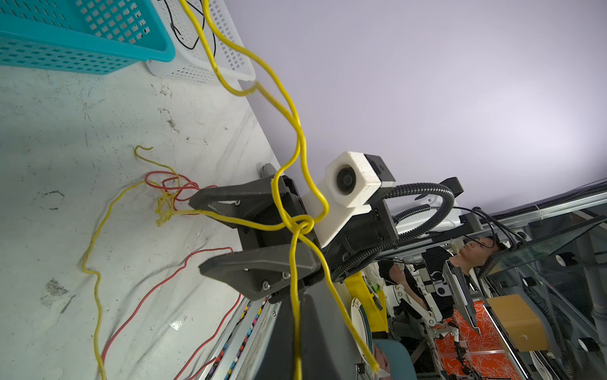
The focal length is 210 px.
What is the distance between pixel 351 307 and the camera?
816 mm

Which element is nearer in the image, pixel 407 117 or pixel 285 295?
pixel 285 295

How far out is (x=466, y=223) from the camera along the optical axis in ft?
1.160

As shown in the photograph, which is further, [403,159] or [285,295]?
[403,159]

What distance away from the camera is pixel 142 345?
0.818 ft

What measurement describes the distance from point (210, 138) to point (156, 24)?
209 millimetres

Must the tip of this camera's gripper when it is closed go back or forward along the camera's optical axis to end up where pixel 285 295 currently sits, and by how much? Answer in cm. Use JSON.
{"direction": "forward", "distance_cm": 9.9}

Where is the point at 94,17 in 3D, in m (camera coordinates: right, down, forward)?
(-0.291, -0.227, 0.305)

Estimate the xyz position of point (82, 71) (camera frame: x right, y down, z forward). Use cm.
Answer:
(-28.6, -14.4, 28.2)

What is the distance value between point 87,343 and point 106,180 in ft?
0.554

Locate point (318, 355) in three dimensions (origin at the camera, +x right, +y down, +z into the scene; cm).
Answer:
(0.6, 4.5, 6.2)

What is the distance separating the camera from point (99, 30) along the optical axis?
310 millimetres

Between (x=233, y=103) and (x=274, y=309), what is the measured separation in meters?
0.519

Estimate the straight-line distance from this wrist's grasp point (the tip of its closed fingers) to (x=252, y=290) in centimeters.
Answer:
9.0

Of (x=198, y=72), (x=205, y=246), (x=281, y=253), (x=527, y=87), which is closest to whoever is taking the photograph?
(x=281, y=253)

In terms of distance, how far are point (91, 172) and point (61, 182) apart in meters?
0.031

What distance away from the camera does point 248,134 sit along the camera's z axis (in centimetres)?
63.0

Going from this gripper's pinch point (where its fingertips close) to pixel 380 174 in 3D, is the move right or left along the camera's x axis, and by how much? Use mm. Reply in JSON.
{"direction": "right", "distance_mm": 64}

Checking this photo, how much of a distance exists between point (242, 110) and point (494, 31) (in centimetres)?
70.7

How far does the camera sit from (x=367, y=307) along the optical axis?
2.930ft

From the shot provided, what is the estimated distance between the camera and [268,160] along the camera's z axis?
683 millimetres

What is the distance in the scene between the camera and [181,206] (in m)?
0.355

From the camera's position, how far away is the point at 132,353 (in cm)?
23.9

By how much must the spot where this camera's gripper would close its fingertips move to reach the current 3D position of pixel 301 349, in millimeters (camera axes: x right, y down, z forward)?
(2, 0, -22)

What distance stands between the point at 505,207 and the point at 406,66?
20.71 inches

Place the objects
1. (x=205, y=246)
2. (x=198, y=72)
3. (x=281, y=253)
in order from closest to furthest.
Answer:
1. (x=281, y=253)
2. (x=205, y=246)
3. (x=198, y=72)

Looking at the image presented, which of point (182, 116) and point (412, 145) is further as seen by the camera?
point (412, 145)
